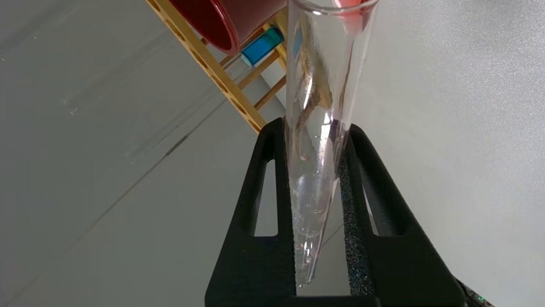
lens-to-spot at pixel 97,30 distance: 447mm
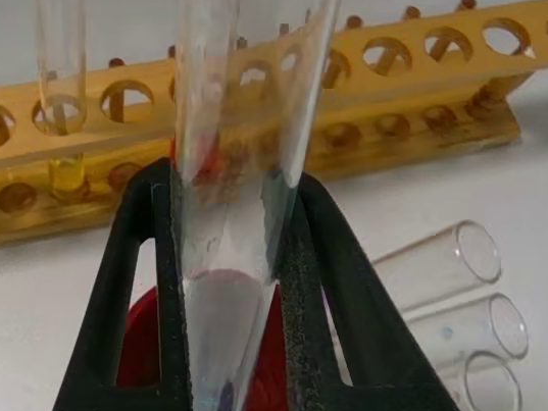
lens-to-spot at pixel 1,399 distance: 297mm
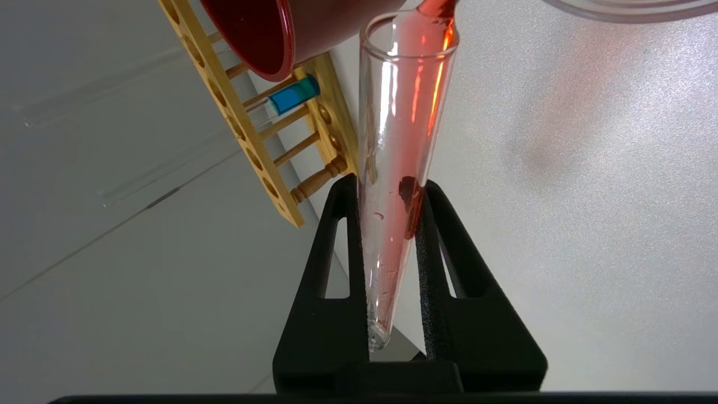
lens-to-spot at pixel 244,209 distance: 559mm
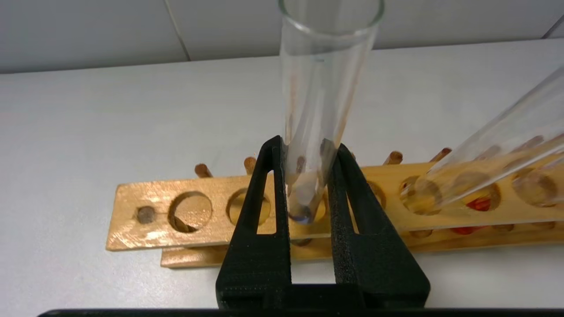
lens-to-wooden rack at pixel 176,228 distance: 149mm
